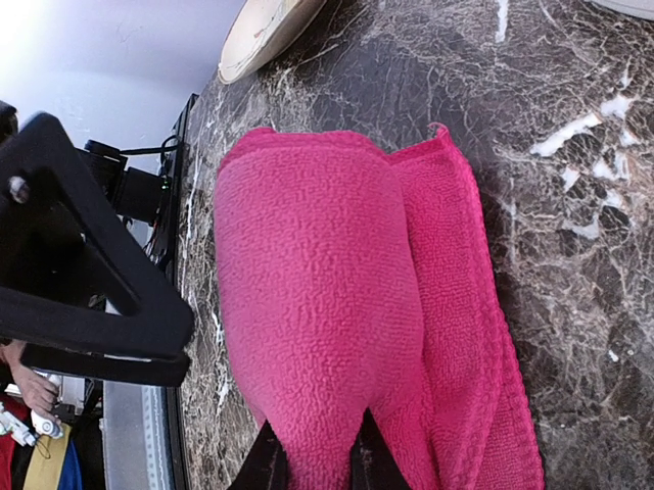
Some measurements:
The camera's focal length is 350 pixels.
Check which of the spot at pixel x=143, y=297 and the spot at pixel x=481, y=145 is farther from the camera. Return JSON.
Answer: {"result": "spot at pixel x=481, y=145"}
What depth does the camera see the spot at pixel x=231, y=49 at in centimeters? Return JSON.
Answer: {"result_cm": 33.0}
what depth is the spot at pixel x=503, y=438 at
Give it in centimeters. Return JSON.
Answer: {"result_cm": 8.0}
